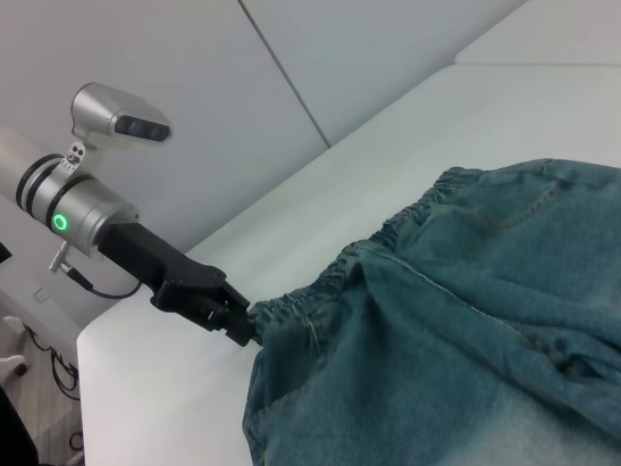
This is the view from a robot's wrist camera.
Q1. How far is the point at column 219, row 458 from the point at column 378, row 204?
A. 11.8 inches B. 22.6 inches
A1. A

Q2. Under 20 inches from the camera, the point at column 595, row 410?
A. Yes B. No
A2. A

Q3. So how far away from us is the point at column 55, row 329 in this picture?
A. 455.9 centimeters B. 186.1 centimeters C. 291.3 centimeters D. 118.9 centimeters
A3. B

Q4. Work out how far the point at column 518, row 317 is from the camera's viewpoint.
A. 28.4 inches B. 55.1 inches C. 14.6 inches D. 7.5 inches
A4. C

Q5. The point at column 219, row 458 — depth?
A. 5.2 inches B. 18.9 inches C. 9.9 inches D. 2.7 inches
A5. B

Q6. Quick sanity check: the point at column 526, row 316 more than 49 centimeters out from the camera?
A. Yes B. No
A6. B

